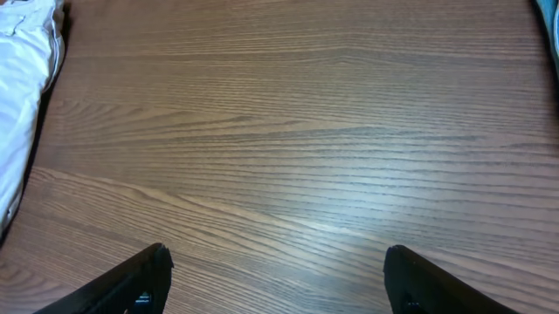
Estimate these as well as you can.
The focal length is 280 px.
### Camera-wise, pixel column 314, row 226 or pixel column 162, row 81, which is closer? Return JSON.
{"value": "pixel column 314, row 226"}

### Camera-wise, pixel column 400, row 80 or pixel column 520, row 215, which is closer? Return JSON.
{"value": "pixel column 520, row 215"}

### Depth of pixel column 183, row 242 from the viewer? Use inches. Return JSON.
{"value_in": 14.6}

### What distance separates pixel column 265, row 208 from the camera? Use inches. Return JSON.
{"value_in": 13.6}

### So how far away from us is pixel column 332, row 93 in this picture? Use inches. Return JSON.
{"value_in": 13.9}

